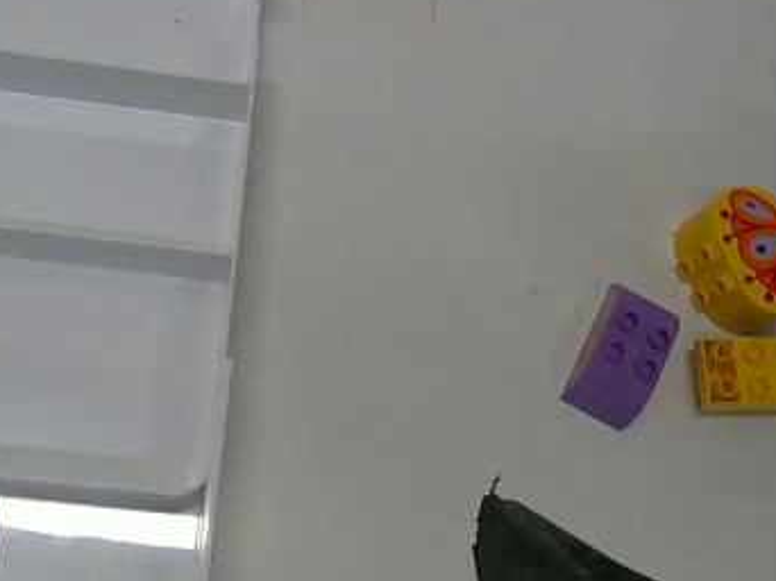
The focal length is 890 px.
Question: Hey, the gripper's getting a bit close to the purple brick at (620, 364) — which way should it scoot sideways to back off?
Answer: left

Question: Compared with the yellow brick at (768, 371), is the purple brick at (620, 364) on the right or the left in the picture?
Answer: left

